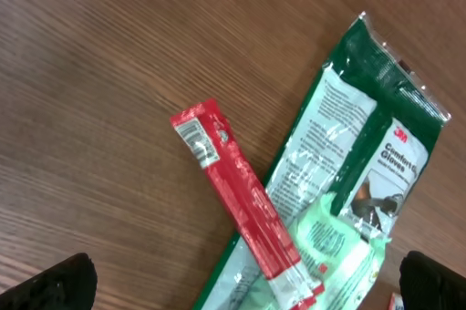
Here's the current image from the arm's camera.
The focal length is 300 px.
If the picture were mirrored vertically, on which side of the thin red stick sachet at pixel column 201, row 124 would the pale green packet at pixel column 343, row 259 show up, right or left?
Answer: Right.
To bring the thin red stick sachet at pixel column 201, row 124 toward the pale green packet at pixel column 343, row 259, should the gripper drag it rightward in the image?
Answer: Yes.
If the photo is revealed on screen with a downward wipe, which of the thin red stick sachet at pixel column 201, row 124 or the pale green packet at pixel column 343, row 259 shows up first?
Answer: The thin red stick sachet.
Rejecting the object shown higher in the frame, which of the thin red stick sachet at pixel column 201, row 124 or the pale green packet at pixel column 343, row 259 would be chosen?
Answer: The pale green packet.
